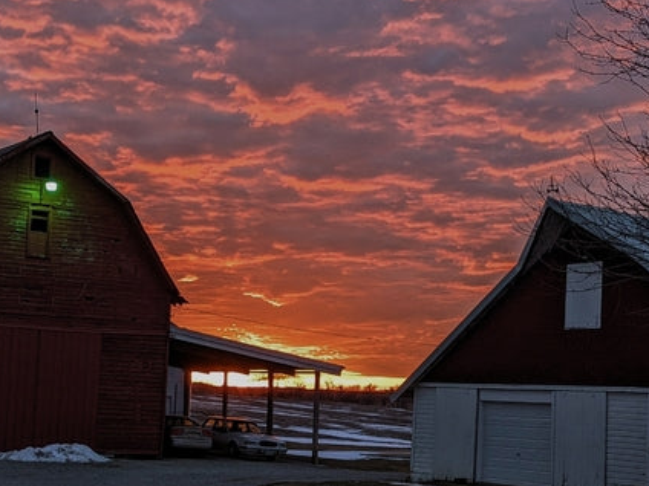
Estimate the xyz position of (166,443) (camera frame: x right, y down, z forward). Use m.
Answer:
(-4.78, 6.09, 32.25)

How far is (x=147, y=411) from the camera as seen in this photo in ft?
96.0

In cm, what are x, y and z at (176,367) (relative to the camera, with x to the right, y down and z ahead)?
(-522, 443, 3797)

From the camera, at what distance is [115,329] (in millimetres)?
28735

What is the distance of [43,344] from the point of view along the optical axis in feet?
90.7

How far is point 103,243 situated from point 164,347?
3308 mm

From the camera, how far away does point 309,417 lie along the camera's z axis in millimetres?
76628

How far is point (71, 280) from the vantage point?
2822 cm

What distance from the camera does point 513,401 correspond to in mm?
25566

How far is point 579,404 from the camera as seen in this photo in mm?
24027

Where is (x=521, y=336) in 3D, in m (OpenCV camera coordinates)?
(4.66, 2.25, 25.53)

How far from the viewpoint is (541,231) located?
83.3 ft

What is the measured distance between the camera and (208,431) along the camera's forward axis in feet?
109
